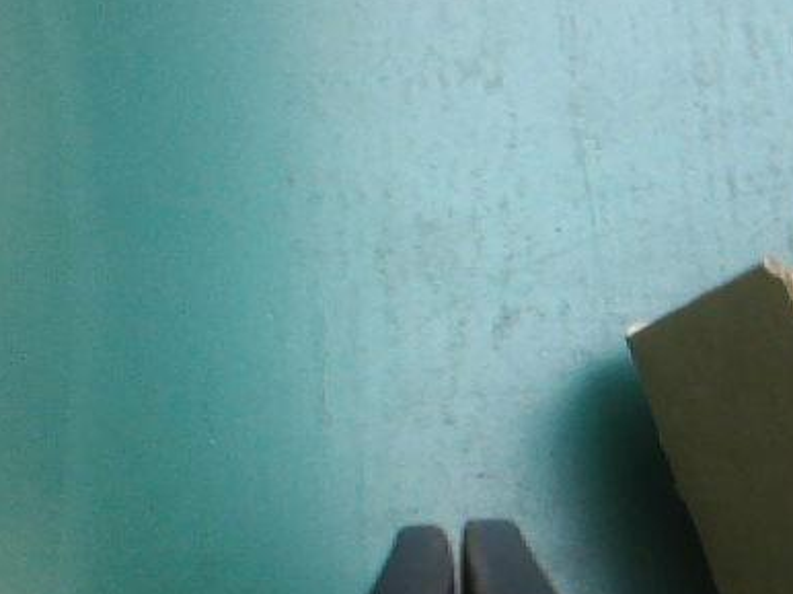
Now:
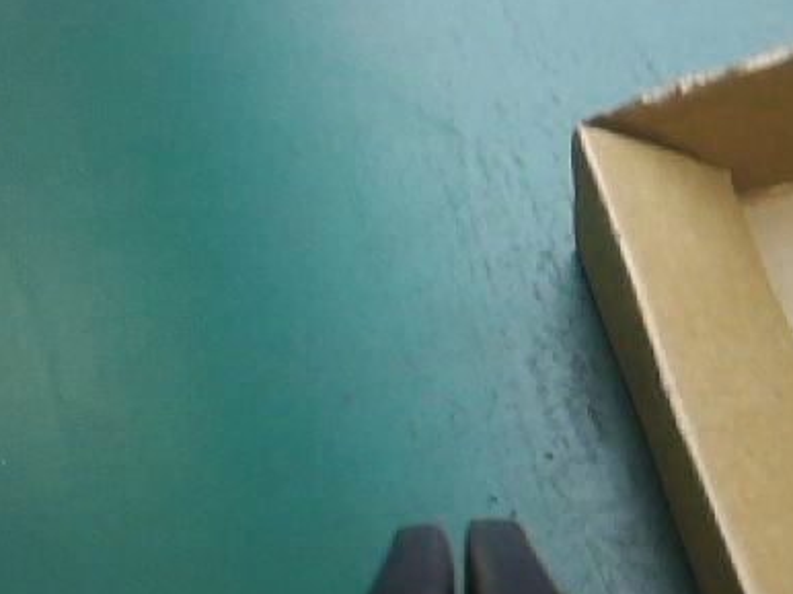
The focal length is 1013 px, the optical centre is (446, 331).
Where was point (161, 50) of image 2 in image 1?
out of view
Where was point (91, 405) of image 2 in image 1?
[124, 223]
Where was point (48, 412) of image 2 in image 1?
[53, 214]
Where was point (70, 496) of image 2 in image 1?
[68, 352]
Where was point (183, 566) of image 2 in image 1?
[229, 500]
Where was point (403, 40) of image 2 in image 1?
out of view
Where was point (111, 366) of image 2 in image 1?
[166, 173]
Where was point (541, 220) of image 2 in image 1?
out of view
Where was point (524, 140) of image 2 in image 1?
out of view
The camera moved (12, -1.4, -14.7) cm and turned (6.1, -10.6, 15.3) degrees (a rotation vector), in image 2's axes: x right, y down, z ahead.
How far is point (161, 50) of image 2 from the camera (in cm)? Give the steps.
Same point in image 1: out of view, so can't triangulate
Depth by eye ~ 51.5 cm
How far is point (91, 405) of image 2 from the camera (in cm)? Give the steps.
Same point in image 1: (124, 223)
Lens distortion: small
With the camera's turn undone = (124, 223) rotated by (-6.1, 10.6, -15.3) degrees = (317, 393)
Shift in x = 317 - 91 = 226 px
Pixels from centre = 317 - 446 = -129 px
Depth = (focal length * move right - pixels from centre * move ahead) / shift = (1013 * 12 - (-129) * (-14.7)) / 226 = (12156 - 1896.3) / 226 = 10259.7 / 226 = 45.4 cm
